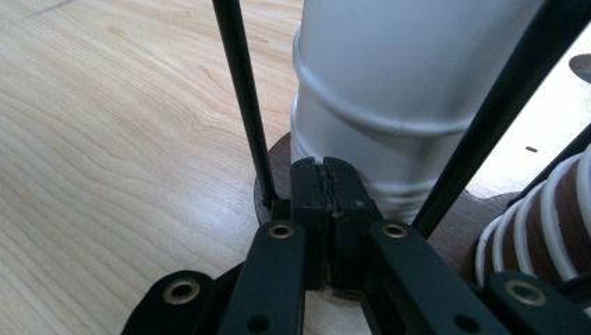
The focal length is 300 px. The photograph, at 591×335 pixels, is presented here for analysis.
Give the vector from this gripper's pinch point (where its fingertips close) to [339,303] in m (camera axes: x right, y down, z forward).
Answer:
(0.010, 0.052, 0.018)

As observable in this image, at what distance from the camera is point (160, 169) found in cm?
18.1

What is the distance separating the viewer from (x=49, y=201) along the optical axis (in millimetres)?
168

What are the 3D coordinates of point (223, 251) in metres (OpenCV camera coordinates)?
(-0.035, 0.042, 0.149)

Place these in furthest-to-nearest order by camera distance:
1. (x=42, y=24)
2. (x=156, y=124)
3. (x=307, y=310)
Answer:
(x=42, y=24)
(x=156, y=124)
(x=307, y=310)

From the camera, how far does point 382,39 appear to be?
72 millimetres

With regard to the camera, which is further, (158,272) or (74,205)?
(74,205)

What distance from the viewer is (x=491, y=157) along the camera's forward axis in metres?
0.182

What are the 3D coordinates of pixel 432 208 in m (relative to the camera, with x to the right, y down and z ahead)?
(0.033, 0.010, 0.073)

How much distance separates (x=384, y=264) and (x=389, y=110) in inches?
1.36

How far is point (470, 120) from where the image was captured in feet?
0.237

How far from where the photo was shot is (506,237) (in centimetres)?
11.1

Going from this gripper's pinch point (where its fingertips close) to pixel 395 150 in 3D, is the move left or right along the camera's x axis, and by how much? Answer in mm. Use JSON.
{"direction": "right", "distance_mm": 21}

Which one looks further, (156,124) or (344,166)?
(156,124)

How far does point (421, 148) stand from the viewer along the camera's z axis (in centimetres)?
8.9

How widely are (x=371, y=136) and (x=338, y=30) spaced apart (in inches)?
1.13

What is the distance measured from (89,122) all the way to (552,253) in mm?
252

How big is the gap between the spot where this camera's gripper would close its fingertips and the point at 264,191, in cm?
3.5

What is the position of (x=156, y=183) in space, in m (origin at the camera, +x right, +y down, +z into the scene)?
(-0.080, 0.009, 0.174)

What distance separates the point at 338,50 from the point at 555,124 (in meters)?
0.205

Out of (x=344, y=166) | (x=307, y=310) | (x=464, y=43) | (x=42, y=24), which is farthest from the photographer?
(x=42, y=24)

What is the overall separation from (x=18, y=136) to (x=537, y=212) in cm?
28.4

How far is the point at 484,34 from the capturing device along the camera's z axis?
2.48 inches

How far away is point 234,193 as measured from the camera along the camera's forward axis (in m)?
0.170

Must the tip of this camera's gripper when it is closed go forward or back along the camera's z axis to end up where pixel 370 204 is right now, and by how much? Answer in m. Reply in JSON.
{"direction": "back", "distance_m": 0.040}

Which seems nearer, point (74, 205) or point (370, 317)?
point (370, 317)
